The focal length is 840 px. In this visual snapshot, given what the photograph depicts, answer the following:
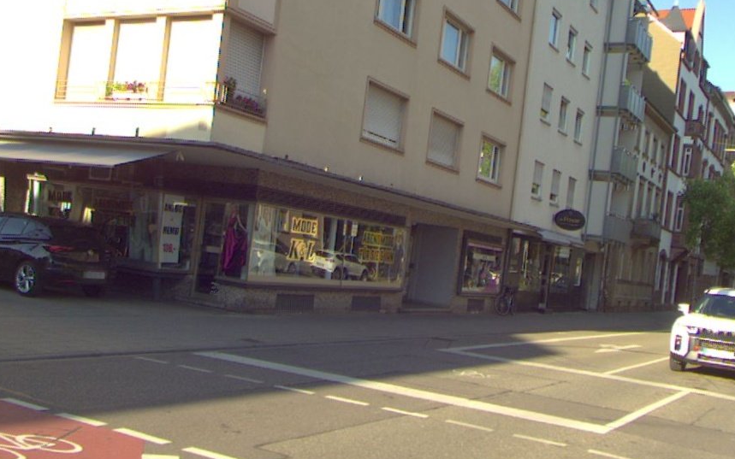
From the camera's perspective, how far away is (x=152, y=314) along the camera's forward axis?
49.4 ft

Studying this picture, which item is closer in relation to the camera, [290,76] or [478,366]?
[478,366]

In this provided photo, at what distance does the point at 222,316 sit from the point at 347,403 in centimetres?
798

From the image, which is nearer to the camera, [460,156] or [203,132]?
[203,132]

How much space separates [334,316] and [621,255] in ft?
93.4

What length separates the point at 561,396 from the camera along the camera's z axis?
11.2m

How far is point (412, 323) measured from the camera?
837 inches

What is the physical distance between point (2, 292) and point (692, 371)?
1370 centimetres

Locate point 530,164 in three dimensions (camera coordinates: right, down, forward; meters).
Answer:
(5.93, -2.29, 31.12)

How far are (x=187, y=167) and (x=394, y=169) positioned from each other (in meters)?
6.10

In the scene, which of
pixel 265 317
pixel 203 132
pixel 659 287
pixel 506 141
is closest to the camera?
pixel 203 132

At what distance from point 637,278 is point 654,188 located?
5465mm

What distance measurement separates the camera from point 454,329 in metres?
21.3

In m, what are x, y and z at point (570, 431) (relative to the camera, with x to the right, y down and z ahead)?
(2.06, 1.98, 8.61)

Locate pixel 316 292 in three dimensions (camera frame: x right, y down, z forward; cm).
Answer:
(-117, 139, 1922)

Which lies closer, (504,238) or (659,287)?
(504,238)

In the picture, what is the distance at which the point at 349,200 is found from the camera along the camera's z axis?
66.0 feet

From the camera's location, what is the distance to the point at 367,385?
1032 centimetres

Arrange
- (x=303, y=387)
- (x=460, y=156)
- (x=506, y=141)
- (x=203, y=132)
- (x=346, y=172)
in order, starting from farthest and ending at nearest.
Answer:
1. (x=506, y=141)
2. (x=460, y=156)
3. (x=346, y=172)
4. (x=203, y=132)
5. (x=303, y=387)

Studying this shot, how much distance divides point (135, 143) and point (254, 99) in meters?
2.98

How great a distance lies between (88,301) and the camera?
1592 cm

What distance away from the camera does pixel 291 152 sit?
1789cm

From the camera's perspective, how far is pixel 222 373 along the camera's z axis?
10.0 meters
